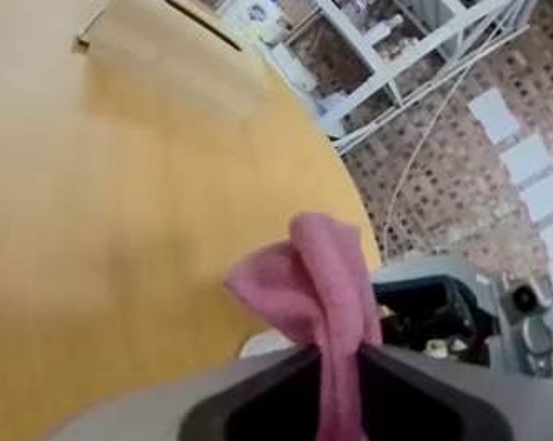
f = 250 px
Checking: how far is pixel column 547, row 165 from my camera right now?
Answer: 84.7 cm
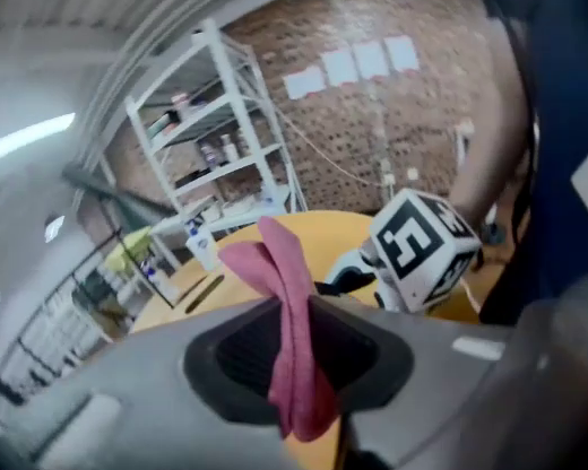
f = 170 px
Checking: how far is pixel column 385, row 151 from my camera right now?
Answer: 119.9 cm
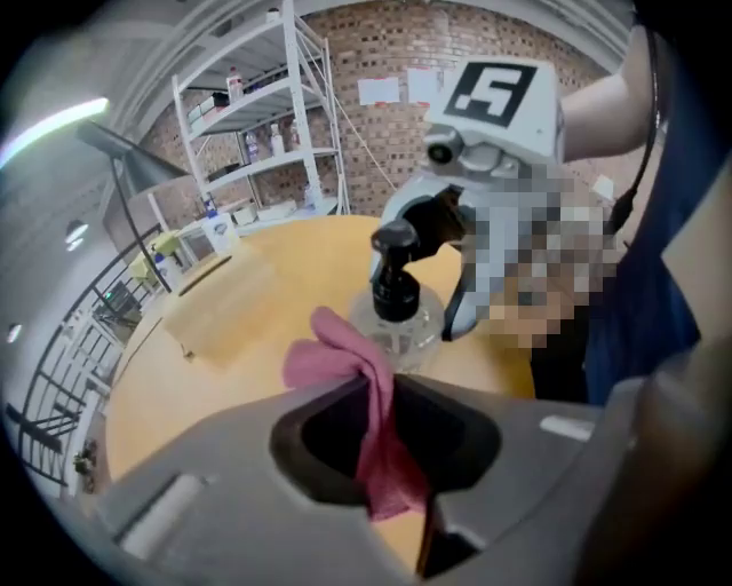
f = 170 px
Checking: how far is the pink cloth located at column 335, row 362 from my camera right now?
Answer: 10.7 cm
